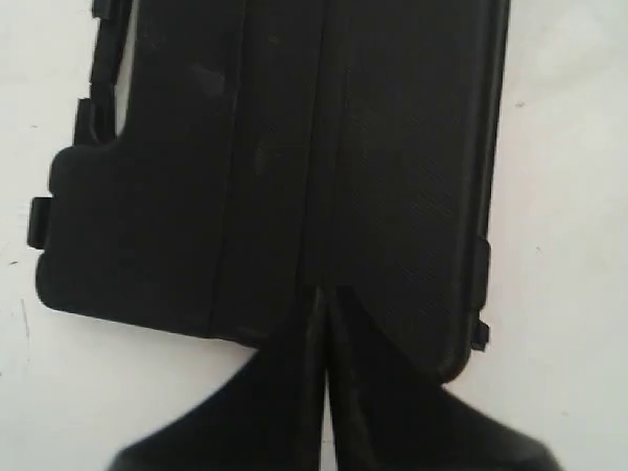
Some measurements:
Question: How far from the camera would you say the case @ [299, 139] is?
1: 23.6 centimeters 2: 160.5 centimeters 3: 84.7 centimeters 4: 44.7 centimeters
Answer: 1

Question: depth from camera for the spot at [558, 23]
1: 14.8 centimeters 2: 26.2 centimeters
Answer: 2

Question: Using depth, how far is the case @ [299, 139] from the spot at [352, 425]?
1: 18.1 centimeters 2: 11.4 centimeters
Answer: 1

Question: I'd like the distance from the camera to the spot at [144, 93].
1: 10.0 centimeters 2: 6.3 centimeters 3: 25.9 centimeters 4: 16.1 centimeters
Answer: 3

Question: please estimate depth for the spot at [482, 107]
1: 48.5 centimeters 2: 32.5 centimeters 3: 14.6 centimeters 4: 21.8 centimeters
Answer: 4

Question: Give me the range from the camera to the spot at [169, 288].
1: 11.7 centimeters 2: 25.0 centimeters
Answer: 2

